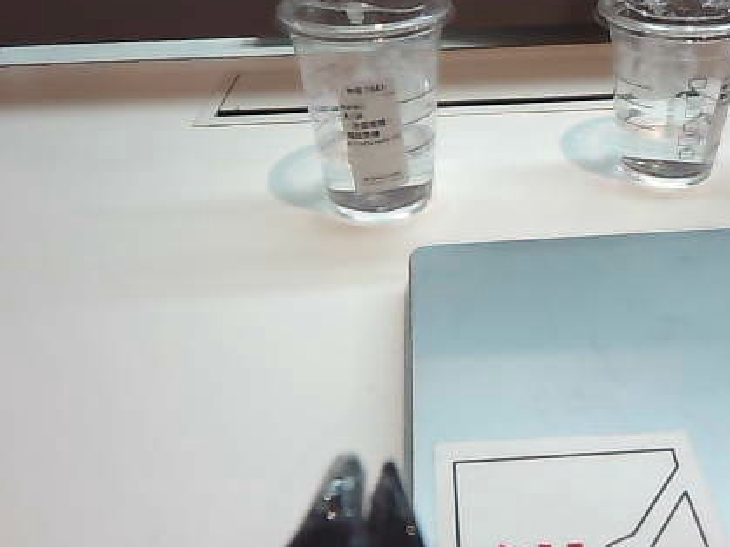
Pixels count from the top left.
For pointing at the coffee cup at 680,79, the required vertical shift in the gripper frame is down.
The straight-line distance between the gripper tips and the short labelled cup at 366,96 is 33.3 centimetres.
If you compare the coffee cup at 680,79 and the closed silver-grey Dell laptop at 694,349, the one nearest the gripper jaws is the closed silver-grey Dell laptop.
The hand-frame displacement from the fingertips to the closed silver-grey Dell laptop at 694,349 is 10.9 centimetres to the right, 14.2 centimetres down and 18.7 centimetres forward.
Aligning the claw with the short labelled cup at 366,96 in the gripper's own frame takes 3.6 centimetres to the left and 8.7 centimetres down.
